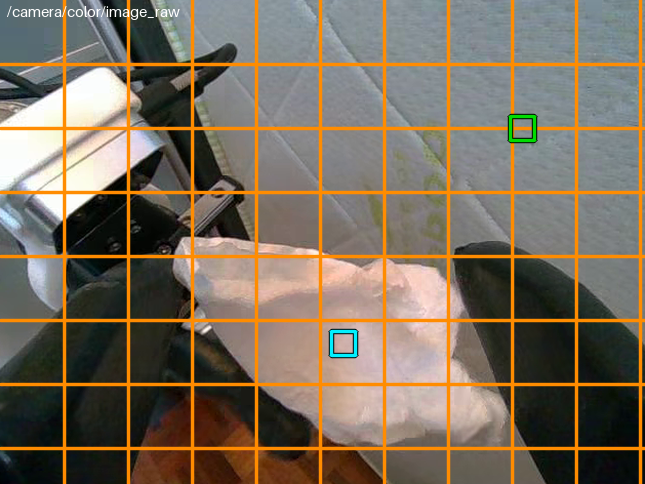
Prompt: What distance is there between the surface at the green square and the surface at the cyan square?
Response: 12.1 cm

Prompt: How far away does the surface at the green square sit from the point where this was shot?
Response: 16.4 cm

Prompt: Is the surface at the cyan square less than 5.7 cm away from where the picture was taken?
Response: no

